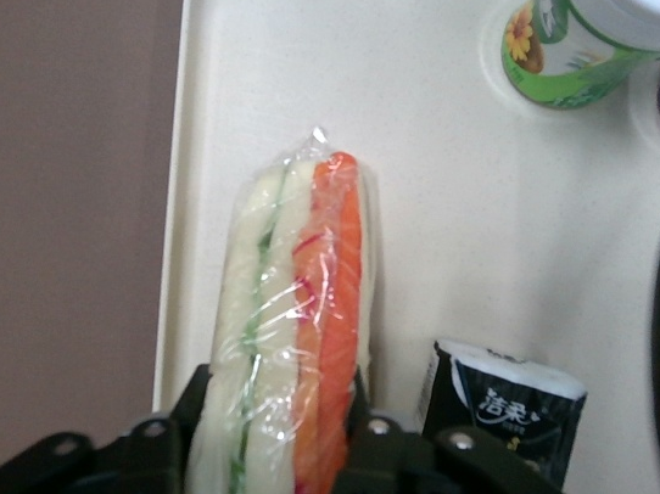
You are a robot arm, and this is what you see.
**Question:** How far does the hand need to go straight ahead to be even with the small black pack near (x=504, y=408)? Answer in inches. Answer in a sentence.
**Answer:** Looking down the gripper's axis, the fingertips are behind the small black pack near (x=504, y=408) by 0.3 in.

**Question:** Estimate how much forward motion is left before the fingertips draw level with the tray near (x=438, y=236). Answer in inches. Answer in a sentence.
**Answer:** Measured along the approach axis, the fingertips are short of the tray near (x=438, y=236) by 1.9 in.

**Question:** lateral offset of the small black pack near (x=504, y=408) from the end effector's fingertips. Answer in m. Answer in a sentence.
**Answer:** The horizontal offset in the image from the tool tip to the small black pack near (x=504, y=408) is 0.078 m to the right.

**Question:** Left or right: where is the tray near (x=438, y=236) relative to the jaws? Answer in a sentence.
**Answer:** With respect to the fingers, the tray near (x=438, y=236) is located on the right.

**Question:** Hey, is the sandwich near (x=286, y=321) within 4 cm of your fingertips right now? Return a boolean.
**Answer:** true

